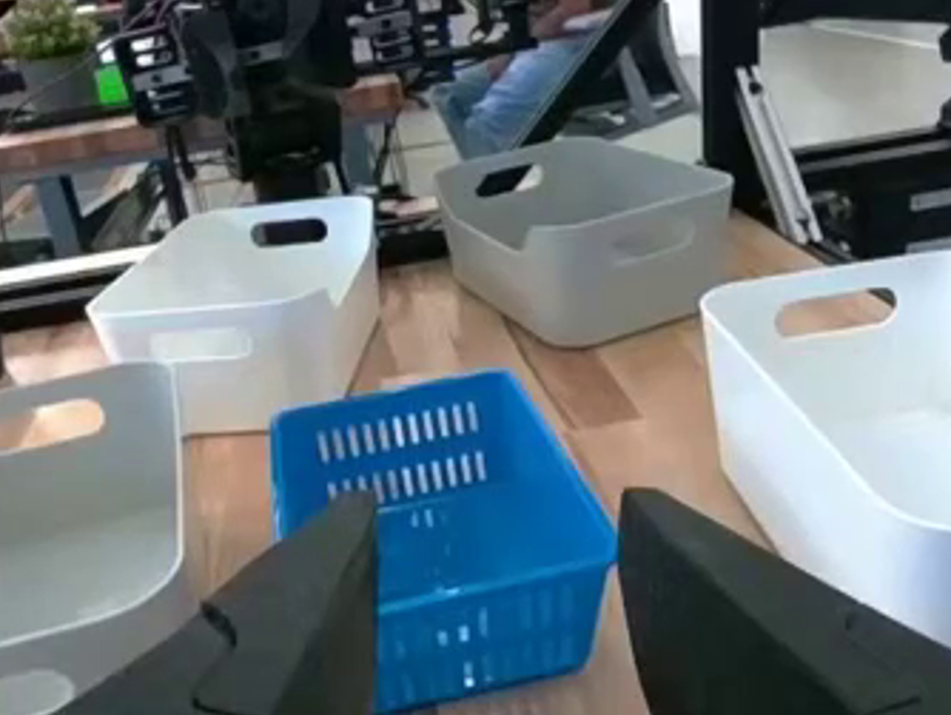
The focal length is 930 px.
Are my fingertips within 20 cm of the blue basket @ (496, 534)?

No.

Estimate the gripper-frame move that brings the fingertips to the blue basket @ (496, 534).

Right: 2.0 cm, down: 15.0 cm, forward: 26.3 cm.

